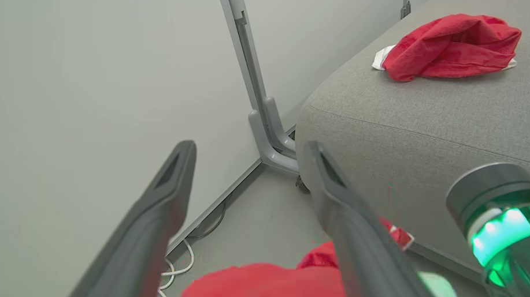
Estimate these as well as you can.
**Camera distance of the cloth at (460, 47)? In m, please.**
0.439 metres

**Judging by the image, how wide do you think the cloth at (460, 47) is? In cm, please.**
9.7 centimetres

